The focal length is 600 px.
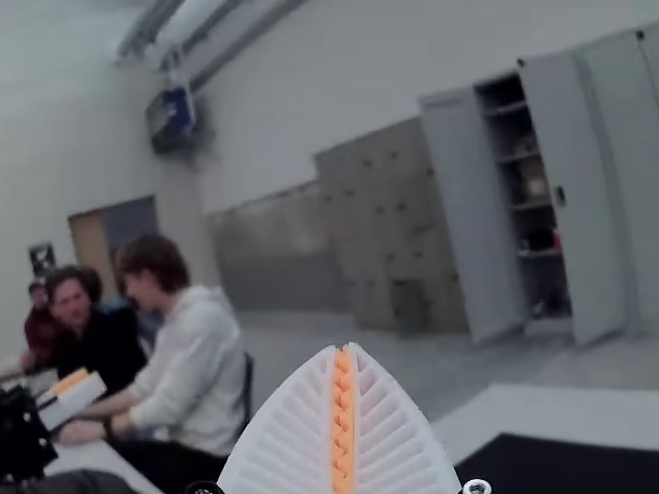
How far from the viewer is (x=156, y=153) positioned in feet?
19.510

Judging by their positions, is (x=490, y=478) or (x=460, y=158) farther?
(x=460, y=158)

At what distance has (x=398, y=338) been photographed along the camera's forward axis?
492.3cm

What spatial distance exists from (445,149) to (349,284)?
1.626 metres

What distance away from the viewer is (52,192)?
5117mm

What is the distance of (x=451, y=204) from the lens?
156.84 inches

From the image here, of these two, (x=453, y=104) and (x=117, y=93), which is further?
(x=117, y=93)

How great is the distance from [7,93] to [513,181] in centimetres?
463.3

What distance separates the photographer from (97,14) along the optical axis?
5.350 meters

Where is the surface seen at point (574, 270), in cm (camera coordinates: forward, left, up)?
(335.2, -148.4, -13.3)

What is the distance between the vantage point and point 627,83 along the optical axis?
3.066m

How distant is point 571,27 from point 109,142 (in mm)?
4400

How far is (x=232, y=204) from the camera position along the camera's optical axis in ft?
20.225

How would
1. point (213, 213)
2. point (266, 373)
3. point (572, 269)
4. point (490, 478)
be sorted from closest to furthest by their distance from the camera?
point (490, 478)
point (572, 269)
point (266, 373)
point (213, 213)

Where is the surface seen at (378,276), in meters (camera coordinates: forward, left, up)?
(4.848, -0.393, -0.240)

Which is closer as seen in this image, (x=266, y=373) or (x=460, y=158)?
(x=460, y=158)

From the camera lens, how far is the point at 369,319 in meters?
5.007

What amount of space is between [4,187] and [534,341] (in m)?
4.718

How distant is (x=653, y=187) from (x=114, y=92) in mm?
4978

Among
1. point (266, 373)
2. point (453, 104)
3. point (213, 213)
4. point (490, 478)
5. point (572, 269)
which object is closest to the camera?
point (490, 478)

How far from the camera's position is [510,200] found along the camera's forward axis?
4.173 m

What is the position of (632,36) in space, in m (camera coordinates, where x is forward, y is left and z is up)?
(2.922, -1.822, 1.289)

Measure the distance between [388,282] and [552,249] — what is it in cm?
139.4
